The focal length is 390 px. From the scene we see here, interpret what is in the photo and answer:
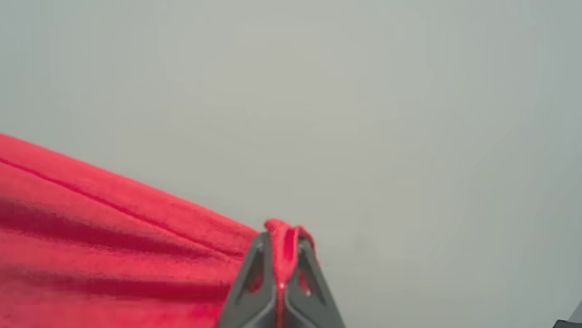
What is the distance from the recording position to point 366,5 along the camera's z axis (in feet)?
1.376

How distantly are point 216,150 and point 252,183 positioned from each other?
0.219 ft

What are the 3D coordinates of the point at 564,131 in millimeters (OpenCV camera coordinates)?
(296, -34, 438)

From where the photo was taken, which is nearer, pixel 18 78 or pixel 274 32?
pixel 274 32

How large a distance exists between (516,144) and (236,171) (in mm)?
337

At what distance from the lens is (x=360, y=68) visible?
1.461 ft

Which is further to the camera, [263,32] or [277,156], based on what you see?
[277,156]

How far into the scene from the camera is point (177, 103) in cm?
50.3

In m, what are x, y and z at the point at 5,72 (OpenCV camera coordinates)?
(-0.397, -0.128, 0.528)

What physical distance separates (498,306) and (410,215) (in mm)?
203

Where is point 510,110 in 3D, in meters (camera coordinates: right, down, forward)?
(0.235, -0.056, 0.438)

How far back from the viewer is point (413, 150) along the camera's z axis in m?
0.476

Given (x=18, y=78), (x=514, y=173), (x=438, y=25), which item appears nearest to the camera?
(x=438, y=25)

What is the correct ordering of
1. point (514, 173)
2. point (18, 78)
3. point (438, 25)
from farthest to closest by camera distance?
point (18, 78) → point (514, 173) → point (438, 25)

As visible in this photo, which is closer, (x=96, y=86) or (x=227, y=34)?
(x=227, y=34)

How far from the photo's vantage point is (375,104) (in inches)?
18.09

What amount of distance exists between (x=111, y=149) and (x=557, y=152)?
1.849 feet

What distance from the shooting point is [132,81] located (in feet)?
1.639

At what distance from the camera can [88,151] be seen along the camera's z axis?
560mm

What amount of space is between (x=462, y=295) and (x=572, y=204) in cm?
18.7

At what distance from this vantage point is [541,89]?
42.5cm

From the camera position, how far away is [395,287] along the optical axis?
57.1cm

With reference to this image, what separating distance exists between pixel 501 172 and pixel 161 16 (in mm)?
435
